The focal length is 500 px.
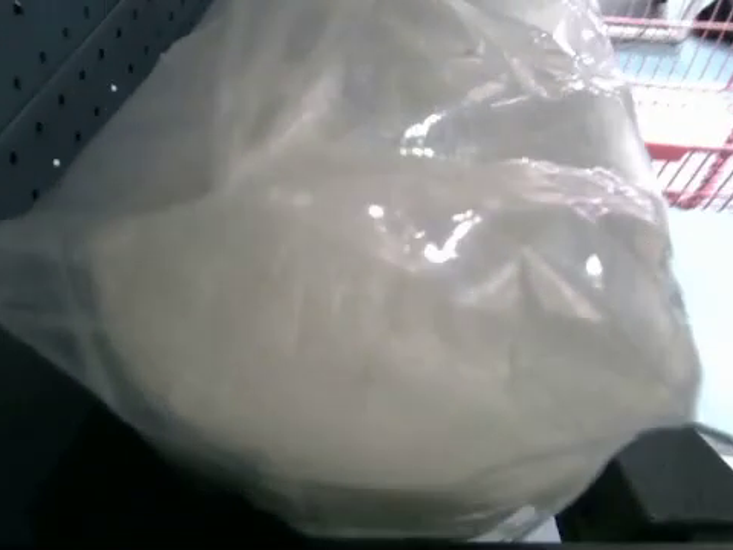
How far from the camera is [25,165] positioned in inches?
10.00

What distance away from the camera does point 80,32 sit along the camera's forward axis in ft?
0.922

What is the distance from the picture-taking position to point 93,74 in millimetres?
294

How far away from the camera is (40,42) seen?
0.254 m

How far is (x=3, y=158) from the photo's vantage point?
0.788 ft

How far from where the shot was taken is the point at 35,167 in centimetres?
26.2
